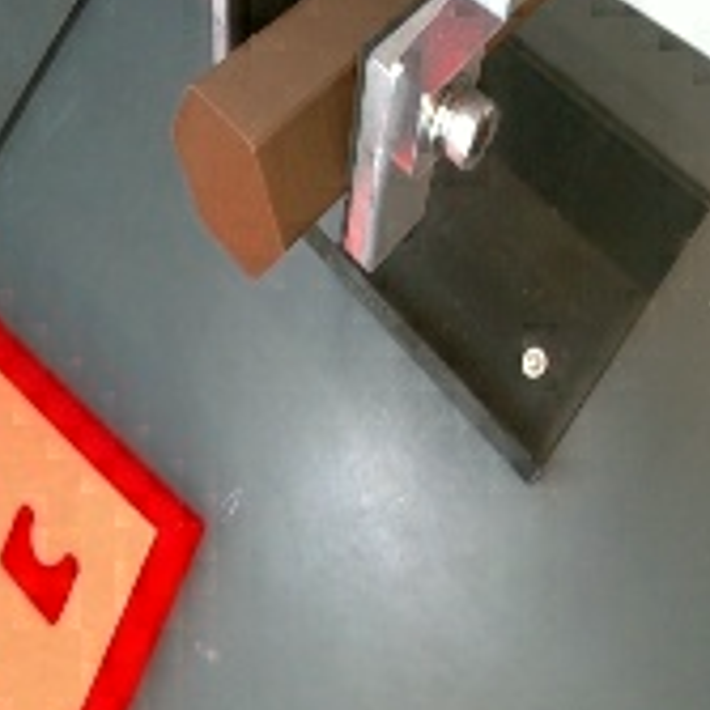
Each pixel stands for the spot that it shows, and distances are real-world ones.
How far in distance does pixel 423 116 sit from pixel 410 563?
0.224 metres

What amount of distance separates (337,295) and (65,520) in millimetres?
152

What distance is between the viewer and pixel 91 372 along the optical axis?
36.0 cm

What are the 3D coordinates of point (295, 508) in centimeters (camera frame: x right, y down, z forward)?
(-2.9, 5.5, 32.5)

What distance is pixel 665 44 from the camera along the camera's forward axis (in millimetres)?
305

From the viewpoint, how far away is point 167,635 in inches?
13.21

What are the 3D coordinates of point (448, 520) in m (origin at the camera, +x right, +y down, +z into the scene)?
(0.041, 0.055, 0.308)

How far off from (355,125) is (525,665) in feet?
0.749

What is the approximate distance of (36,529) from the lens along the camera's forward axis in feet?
0.991

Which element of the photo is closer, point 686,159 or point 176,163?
point 686,159

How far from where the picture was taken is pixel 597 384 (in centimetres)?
29.9

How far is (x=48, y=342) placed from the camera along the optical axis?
0.368 m

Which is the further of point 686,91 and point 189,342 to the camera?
point 189,342

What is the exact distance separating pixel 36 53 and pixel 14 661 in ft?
0.856

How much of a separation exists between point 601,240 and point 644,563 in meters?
0.100

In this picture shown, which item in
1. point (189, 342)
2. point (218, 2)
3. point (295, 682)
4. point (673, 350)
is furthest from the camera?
point (189, 342)

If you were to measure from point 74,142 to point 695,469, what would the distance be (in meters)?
0.342

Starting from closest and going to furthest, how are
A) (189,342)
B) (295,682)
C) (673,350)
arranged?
(673,350)
(295,682)
(189,342)

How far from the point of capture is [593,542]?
0.294m

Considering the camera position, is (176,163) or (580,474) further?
(176,163)

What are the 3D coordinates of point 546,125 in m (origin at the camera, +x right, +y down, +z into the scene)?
(0.080, -0.073, 0.288)

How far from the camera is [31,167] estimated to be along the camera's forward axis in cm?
38.4

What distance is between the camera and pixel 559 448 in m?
0.300
